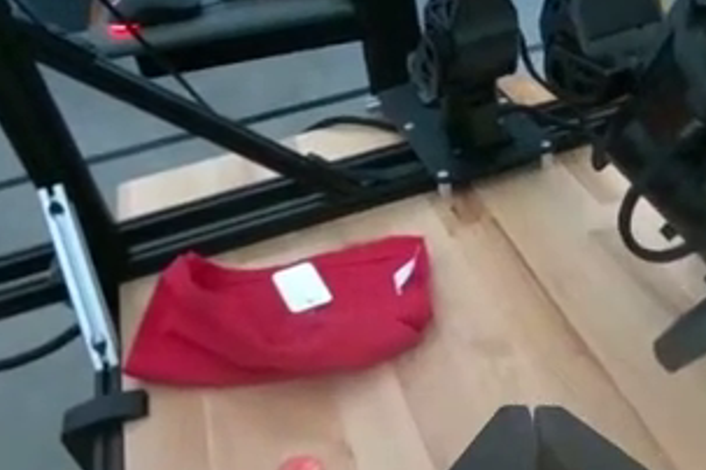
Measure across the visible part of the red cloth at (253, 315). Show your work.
Real size: about 22.4 cm
Opposite edges: (139, 325), (430, 302)
Size in the image = sqrt((430 - 139)^2 + (325 - 302)^2) = 292 px
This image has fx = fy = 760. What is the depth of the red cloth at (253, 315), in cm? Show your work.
Depth = focal length * real size / size in the image = 760 * 22.4 / 292 = 58.3 cm
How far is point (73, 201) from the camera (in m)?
0.615
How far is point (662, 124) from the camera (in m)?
0.411
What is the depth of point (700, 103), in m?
0.377
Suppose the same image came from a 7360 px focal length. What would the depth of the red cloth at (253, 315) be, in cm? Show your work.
Depth = focal length * real size / size in the image = 7360 * 22.4 / 292 = 564.6 cm
